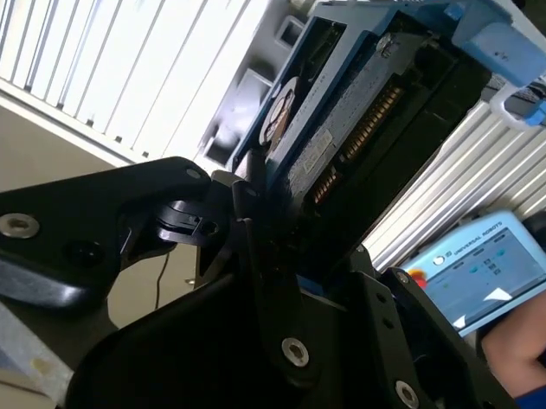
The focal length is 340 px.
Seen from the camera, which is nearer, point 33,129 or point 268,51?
point 268,51

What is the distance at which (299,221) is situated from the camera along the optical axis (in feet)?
0.362

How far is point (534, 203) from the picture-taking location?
531mm

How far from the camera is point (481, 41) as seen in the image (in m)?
0.081

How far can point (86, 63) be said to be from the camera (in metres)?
0.417

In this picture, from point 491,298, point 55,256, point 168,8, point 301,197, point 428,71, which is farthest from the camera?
point 491,298

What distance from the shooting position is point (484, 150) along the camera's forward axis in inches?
18.71

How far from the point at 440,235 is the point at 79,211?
0.572 meters

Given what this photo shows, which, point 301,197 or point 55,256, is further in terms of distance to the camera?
point 301,197

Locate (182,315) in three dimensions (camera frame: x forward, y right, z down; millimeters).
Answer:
(73, -19, 23)

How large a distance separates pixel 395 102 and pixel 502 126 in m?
0.459

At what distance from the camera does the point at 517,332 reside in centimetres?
70.6

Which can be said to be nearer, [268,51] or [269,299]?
[269,299]

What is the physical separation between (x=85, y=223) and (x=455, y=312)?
0.658 meters

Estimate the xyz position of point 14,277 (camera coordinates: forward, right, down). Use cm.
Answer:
(6.1, -4.6, 1.3)

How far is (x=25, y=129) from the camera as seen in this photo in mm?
463

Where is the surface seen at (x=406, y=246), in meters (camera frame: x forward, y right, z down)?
(0.565, 0.219, 0.070)

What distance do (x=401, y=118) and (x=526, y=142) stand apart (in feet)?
1.616

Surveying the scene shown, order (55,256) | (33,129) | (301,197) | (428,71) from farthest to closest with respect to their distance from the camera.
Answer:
(33,129)
(301,197)
(428,71)
(55,256)

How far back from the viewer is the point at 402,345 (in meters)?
0.084

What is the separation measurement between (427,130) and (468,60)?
0.75 inches

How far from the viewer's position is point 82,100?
0.441 m

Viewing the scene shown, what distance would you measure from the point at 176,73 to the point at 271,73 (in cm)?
11.8
